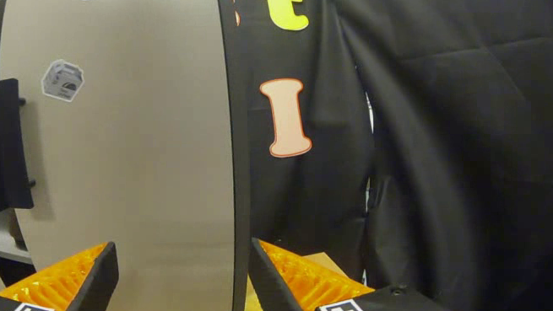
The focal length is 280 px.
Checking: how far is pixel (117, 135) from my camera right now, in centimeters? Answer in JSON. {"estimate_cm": 23.5}
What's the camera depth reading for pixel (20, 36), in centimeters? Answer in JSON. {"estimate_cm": 16.0}
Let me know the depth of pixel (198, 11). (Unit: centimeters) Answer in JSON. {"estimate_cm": 24.8}
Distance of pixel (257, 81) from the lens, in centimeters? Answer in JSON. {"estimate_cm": 97.4}
